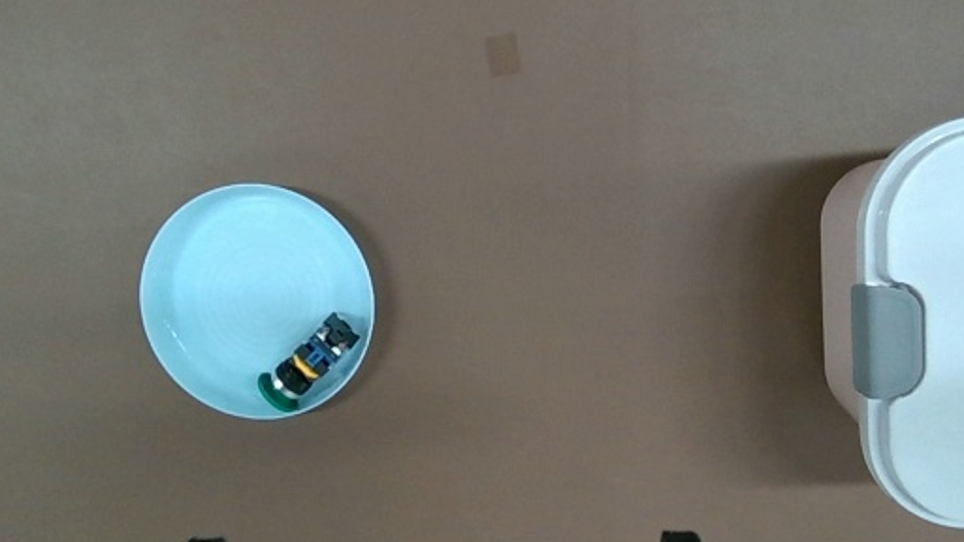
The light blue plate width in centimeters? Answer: Close to 18.4 centimetres.
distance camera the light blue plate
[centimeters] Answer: It's about 57.2 centimetres away.
